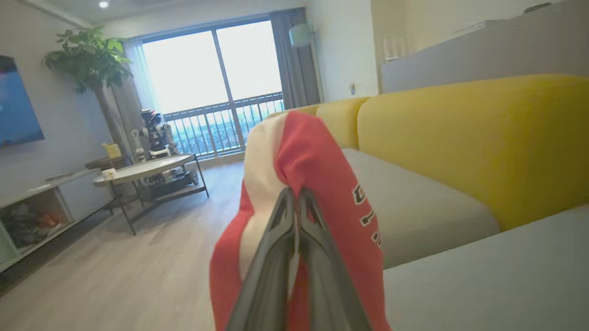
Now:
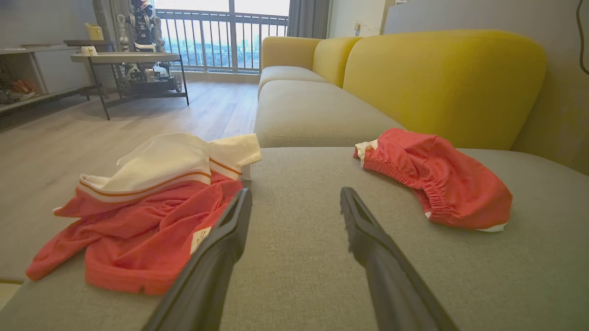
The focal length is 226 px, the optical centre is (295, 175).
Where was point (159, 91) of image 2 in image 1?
[178, 190]
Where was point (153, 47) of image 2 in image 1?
[166, 150]
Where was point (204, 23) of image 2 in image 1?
[208, 115]
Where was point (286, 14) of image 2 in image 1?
[279, 89]
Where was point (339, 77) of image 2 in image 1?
[352, 139]
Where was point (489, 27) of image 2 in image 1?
[511, 66]
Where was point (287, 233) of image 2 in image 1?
out of view
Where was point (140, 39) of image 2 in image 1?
[154, 146]
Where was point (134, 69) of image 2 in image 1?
[152, 174]
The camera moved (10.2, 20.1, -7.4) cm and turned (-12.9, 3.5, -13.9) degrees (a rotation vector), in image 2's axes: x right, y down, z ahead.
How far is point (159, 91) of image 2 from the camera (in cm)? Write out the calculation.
Same point in image 1: (178, 190)
Lens distortion: small
Corrected for the turn = (178, 190) rotated by (12.9, -3.5, 13.9) degrees = (163, 107)
Disparity in y = 107 - 91 = 16 px
Pixels from centre = 107 - 175 = -68 px
Depth = (focal length * move down - pixels from centre * move ahead) / disparity = (226 * 20.1 - (-68) * (-7.4)) / 16 = (4542.6 - 503.2) / 16 = 4039.4 / 16 = 252.5 cm
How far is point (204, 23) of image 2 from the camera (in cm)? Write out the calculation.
Same point in image 1: (208, 115)
Lens distortion: small
Corrected for the turn = (208, 115) rotated by (12.9, -3.5, 13.9) degrees = (208, 30)
Disparity in y = 30 - 23 = 7 px, too small to triangulate
Depth by eye: about 338.7 cm
